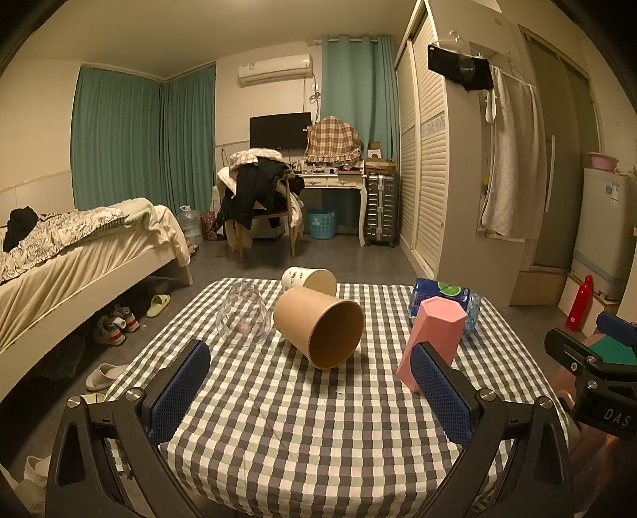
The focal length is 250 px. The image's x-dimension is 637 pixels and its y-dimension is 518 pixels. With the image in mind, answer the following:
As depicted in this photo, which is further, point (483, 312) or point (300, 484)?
point (483, 312)

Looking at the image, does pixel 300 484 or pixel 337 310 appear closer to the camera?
pixel 300 484

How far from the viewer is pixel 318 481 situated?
14.7cm

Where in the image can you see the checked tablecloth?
(318, 418)

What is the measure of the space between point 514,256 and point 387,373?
143.5cm

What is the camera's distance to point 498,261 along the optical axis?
112.9cm

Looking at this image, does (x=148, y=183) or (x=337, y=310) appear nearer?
(x=337, y=310)

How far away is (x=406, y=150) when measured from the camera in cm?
201.3

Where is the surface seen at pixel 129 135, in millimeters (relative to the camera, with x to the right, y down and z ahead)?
(-2313, -1778, 2136)

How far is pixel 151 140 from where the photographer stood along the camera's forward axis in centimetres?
256.0

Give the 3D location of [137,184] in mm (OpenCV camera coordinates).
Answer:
(-2292, -1189, 2544)

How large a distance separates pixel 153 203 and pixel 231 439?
3.683 m

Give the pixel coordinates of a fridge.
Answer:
[601, 227]

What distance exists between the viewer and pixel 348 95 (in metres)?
2.180

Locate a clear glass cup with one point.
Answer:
[243, 314]

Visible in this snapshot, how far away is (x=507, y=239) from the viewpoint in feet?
3.495

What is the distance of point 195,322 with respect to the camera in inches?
14.15

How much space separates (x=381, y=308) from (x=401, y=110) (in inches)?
101.13

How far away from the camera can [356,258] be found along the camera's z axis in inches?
82.40

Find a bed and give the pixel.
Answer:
(79, 255)

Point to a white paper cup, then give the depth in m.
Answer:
[308, 280], 0.370 m

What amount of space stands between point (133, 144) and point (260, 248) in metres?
2.330

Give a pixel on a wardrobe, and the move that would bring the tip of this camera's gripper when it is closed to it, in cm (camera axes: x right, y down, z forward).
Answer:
(438, 159), offset (82.1, -75.5, 114.4)
